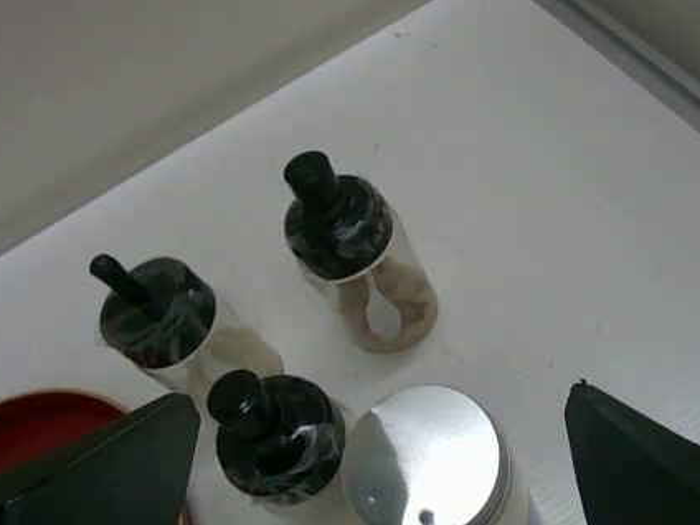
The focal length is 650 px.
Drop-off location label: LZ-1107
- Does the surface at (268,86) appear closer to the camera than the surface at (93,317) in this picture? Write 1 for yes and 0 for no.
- 0
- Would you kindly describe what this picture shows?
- Three small clear containers with black tops and knobs stand on a white surface near a jar with a silvery lid, with part of a red round item at the left and dark gripper fingers at the lower edges.
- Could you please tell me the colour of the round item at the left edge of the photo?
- Dark red
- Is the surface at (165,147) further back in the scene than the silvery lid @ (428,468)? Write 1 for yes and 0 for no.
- 1
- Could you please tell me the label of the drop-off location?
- The drop-off location label is LZ-1107.
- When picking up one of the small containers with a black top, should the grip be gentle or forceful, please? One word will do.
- Gentle
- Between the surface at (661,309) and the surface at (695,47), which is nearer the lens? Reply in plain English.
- That would be the surface at (661,309).
